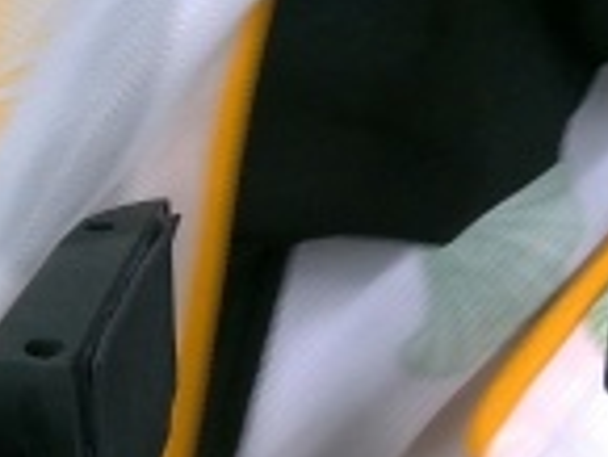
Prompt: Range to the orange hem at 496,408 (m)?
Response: The range from the camera to the orange hem at 496,408 is 0.156 m.

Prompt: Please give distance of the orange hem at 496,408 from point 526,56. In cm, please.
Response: The distance of the orange hem at 496,408 from point 526,56 is about 6.3 cm.

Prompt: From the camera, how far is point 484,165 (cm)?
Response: From the lens, point 484,165 is about 16.5 cm away.

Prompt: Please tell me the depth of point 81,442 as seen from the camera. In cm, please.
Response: Point 81,442 is at a depth of 7.2 cm.

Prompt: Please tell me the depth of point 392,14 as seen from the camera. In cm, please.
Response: The distance from the camera to point 392,14 is 15.9 cm.

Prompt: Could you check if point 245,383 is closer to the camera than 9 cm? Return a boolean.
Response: False

